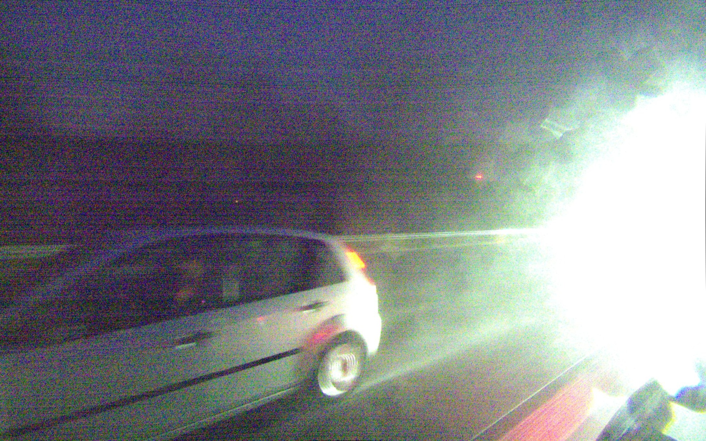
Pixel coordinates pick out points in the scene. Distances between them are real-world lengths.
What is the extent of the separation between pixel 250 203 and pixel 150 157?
5.65 meters

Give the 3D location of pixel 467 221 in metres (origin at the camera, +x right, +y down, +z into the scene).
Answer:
(11.04, 0.49, 33.64)

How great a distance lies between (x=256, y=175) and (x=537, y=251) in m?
17.0

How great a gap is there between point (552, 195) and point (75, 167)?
1796 inches

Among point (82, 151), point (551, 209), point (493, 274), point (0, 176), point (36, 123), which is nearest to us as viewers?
point (493, 274)

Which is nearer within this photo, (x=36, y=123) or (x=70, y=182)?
(x=36, y=123)

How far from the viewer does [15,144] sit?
43.1 feet

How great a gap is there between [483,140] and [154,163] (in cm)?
2946

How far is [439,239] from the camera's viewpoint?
2332cm

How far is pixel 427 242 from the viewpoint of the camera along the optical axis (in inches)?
816

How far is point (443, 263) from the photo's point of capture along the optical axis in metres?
12.0

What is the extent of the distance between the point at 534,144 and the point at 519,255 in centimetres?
2821

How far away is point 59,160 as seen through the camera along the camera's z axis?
15.8 meters

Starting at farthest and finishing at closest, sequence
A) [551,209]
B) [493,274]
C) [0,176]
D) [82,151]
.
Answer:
[551,209]
[82,151]
[0,176]
[493,274]

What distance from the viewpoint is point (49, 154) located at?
15.1m

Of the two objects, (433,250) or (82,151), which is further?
(82,151)

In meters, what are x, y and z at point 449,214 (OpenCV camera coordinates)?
(8.81, -0.17, 31.59)

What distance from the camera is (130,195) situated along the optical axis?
17451 mm

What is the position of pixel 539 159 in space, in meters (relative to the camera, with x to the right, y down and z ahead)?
(22.09, -6.35, 42.17)

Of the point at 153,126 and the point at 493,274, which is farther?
the point at 153,126

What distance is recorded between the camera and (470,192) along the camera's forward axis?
3552cm

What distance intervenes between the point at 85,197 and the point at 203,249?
53.4 feet

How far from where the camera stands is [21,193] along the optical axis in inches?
587
